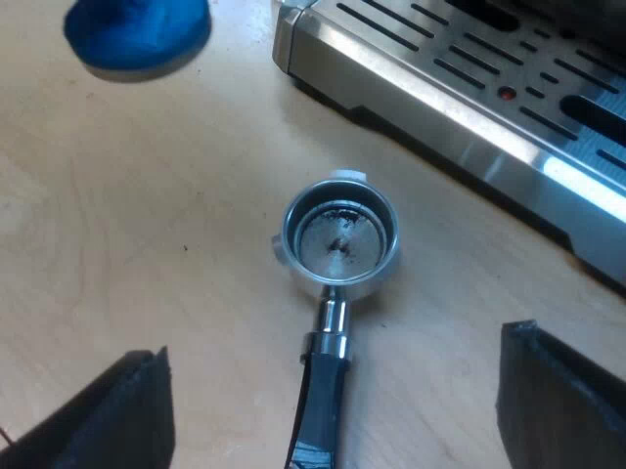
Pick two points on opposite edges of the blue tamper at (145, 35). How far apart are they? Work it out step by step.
True span ≈ 4.7 cm
Edge pixels: (66, 35), (208, 35)
Span in the image = 208 - 66 = 142 px
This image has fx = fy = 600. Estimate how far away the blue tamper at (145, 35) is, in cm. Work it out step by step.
Depth = focal length * true span / span in the image = 600 * 4.7 / 142 = 19.9 cm
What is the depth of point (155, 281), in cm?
35.7
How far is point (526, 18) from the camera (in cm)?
38.4
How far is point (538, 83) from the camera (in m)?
0.35
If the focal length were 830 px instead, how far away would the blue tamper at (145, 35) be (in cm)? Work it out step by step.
Depth = focal length * true span / span in the image = 830 * 4.7 / 142 = 27.5 cm
